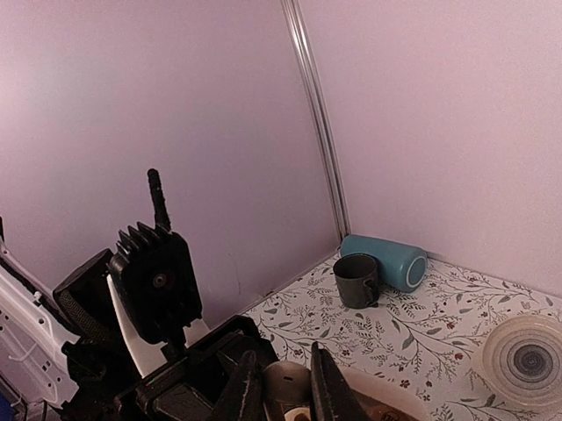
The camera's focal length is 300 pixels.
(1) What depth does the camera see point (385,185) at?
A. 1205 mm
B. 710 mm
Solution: B
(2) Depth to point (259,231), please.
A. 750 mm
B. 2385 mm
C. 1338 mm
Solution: A
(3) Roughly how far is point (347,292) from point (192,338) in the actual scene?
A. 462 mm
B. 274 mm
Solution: A
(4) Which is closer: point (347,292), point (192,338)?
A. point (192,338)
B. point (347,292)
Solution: A
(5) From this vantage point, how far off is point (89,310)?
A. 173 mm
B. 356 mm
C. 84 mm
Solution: A
